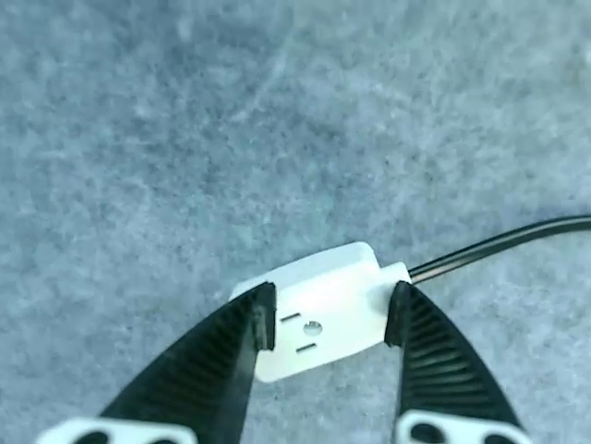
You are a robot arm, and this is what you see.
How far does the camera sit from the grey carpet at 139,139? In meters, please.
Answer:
about 0.116 meters
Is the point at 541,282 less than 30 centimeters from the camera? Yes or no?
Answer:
yes
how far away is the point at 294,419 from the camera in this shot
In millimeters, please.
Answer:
about 158 millimeters
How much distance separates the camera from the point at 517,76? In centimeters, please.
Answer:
about 10.8 centimeters
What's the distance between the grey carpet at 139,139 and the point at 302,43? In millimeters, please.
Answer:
about 52 millimeters
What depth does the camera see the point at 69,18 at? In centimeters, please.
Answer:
about 10.5 centimeters
